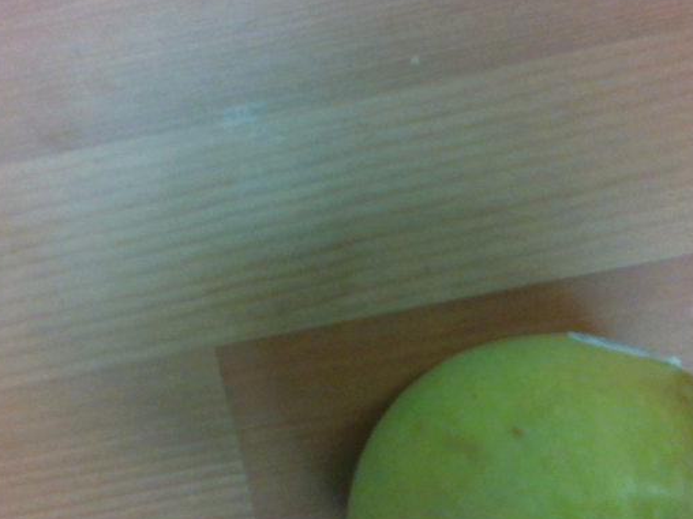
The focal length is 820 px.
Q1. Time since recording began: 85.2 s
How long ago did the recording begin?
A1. 85.2 seconds ago

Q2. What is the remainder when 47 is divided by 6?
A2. The remainder is 5, because 6 times 7 is 42 and 47 minus 42 is 5.

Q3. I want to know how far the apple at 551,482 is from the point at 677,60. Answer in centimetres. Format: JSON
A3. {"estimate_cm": 7.3}

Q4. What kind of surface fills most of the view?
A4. It is a wood-patterned surface made up of lighter and darker brown strips.

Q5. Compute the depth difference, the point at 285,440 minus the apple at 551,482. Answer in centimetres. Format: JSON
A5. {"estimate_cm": 4.1}

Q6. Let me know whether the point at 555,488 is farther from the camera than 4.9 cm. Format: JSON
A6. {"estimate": true}

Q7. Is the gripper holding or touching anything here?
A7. No gripper fingers can be seen in the photo, so nothing is seen being held or touched.

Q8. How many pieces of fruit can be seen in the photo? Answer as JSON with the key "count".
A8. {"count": 1}

